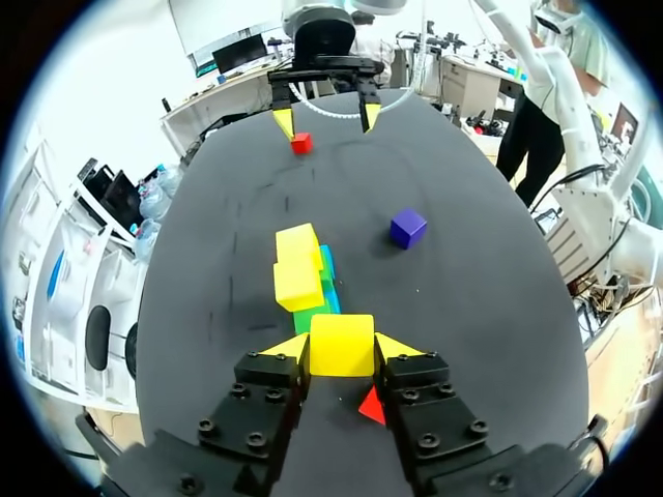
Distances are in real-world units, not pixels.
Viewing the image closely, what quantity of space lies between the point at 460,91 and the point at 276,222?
1.95 meters

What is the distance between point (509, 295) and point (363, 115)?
0.28 m

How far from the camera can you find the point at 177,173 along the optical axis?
132.7 centimetres

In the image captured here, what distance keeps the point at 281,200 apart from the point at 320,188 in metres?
0.06

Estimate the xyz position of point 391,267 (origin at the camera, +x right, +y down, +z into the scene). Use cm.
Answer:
(5.7, 1.7, 24.7)

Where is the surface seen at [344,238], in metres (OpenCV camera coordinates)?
(0.004, -0.018, 0.274)

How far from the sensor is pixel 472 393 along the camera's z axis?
0.16 m

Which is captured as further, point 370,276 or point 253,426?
point 370,276

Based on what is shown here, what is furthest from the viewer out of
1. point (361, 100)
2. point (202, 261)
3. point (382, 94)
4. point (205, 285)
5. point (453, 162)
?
point (382, 94)

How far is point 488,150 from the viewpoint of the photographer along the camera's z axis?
1409 mm

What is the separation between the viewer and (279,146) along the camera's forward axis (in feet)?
1.36

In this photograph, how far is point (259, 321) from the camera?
0.23m

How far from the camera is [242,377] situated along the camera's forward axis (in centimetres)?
6.7

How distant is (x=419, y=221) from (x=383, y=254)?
0.06m

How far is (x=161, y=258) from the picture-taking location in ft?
1.00

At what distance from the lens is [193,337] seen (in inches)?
8.92

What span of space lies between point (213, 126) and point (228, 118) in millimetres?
213

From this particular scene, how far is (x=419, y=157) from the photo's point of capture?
0.34 metres

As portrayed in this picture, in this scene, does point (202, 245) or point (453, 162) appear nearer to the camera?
point (202, 245)

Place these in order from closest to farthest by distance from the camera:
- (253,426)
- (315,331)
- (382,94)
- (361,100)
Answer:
(253,426)
(315,331)
(361,100)
(382,94)

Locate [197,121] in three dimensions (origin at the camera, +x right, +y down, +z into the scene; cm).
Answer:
(-207.9, -190.1, 220.6)

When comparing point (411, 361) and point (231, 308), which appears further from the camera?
point (231, 308)

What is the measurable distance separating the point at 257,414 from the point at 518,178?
6.262 ft
